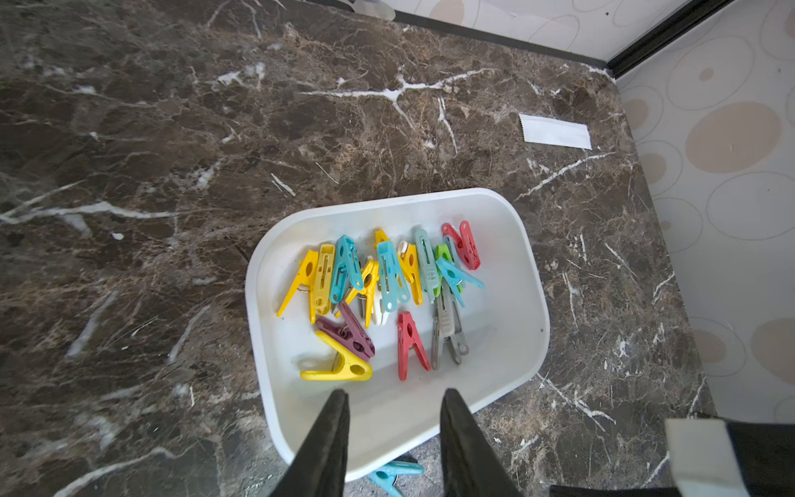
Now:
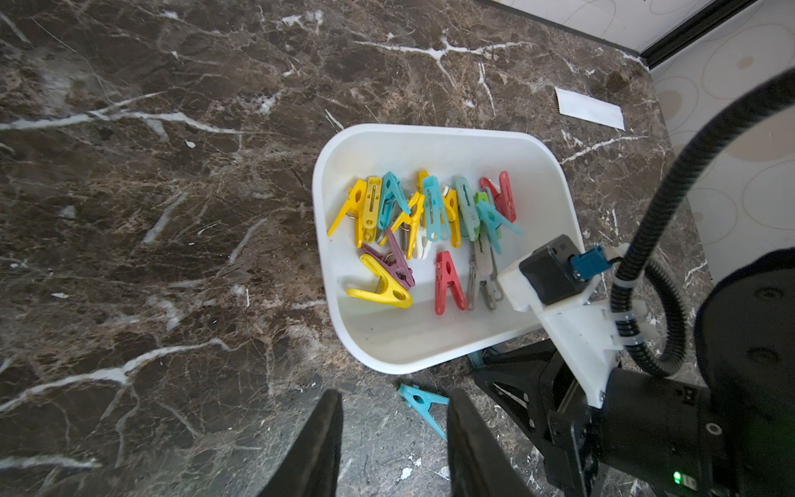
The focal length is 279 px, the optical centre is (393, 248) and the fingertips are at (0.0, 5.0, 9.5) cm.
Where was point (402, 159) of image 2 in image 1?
[356, 223]
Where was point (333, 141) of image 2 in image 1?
[273, 231]
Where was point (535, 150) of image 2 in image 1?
[492, 202]
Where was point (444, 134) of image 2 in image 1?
[394, 206]
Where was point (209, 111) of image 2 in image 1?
[138, 195]
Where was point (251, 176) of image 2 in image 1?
[189, 261]
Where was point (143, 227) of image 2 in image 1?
[66, 339]
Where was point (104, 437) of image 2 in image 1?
out of view
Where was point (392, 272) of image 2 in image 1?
[349, 345]
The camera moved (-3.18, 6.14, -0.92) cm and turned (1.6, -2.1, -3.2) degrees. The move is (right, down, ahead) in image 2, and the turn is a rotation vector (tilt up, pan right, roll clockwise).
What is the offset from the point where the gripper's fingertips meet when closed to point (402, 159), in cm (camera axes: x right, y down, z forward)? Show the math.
Match in image 1: (356, 223)
Lens distortion: small
With the camera's turn undone = (356, 223) rotated by (-1.6, 2.1, 3.2) degrees = (368, 229)
Parallax in y = 229 - 159 = 70 px
Pixels from centre = 229 - 248 = -19 px
Depth = (focal length · move down - pixels from centre · move ahead) / parallax = (279 · 6.14 - (-19) · (-0.92)) / 70 = (1713.06 - 17.48) / 70 = 1695.58 / 70 = 24.2 cm
Right of the camera ≈ 0.8 cm
Down from the camera ≈ -7.3 cm
From the fingertips = (right, down, depth) - fingertips = (0.8, -7.3, 24.2) - (0.0, 5.0, 9.5) = (0.8, -12.3, 14.7) cm
Between the fingers? no
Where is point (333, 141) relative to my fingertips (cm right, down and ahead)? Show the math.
Match in image 1: (273, 231)
Lens distortion: small
With the camera's turn undone = (273, 231) rotated by (-1.6, 2.1, 3.2) degrees = (286, 233)
Parallax in y = 233 - 141 = 92 px
Pixels from centre = 233 - 248 = -15 px
Depth = (focal length · move down - pixels from centre · move ahead) / parallax = (279 · 6.14 - (-15) · (-0.92)) / 92 = (1713.06 - 13.8) / 92 = 1699.26 / 92 = 18.5 cm
Right of the camera ≈ -3.9 cm
Down from the camera ≈ -6.7 cm
From the fingertips = (right, down, depth) - fingertips = (-3.9, -6.7, 18.5) - (0.0, 5.0, 9.5) = (-3.9, -11.7, 9.0) cm
Between the fingers? no
